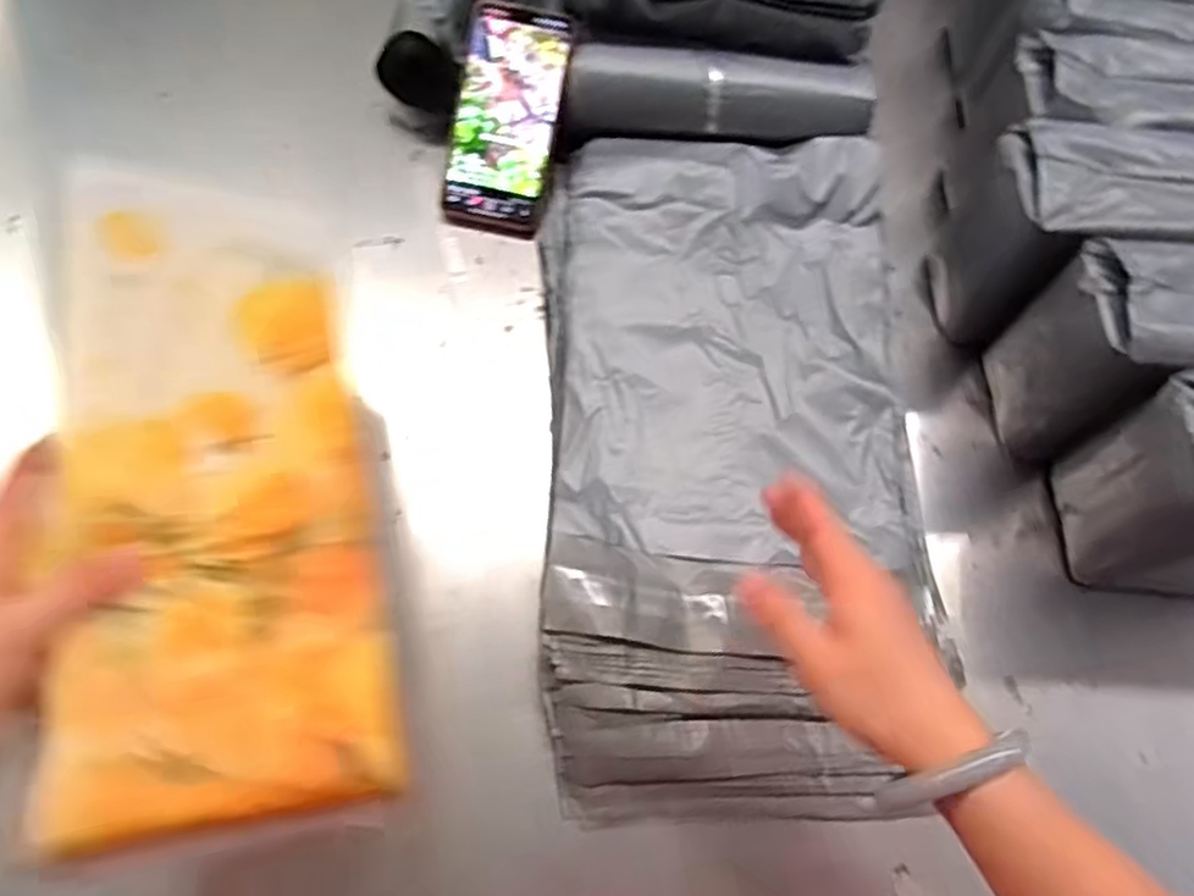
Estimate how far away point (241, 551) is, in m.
0.351
